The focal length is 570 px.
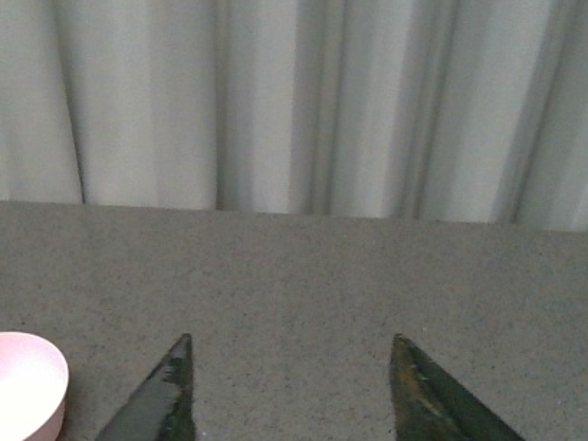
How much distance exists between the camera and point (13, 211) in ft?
2.315

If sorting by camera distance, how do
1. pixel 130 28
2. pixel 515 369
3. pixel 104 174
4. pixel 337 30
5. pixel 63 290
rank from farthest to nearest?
1. pixel 104 174
2. pixel 337 30
3. pixel 130 28
4. pixel 63 290
5. pixel 515 369

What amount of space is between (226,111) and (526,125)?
357 mm

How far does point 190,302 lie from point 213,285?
0.036 meters

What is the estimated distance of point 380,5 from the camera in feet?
2.082

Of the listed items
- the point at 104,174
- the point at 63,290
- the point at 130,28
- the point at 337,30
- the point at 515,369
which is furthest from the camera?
the point at 104,174

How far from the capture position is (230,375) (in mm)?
487

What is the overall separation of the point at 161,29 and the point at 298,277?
0.308 meters

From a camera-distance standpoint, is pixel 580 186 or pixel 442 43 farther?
pixel 580 186

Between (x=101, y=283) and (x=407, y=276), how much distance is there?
1.078ft

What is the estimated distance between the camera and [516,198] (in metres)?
0.795

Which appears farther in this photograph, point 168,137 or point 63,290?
point 168,137

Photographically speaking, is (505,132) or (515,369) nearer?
(515,369)

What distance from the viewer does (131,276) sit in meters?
0.601

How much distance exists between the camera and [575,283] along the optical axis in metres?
0.648

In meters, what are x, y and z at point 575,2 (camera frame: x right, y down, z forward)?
(0.309, -0.242, 0.663)

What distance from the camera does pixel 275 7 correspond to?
61.4 centimetres

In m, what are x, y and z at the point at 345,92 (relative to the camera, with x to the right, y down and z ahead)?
(0.061, -0.155, 0.704)

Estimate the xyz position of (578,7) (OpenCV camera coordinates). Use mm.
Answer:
(315, -238, 670)

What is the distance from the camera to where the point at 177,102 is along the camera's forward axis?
0.661m

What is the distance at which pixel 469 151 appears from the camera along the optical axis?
0.728 metres

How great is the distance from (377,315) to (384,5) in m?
0.332

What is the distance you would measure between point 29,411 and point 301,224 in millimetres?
392
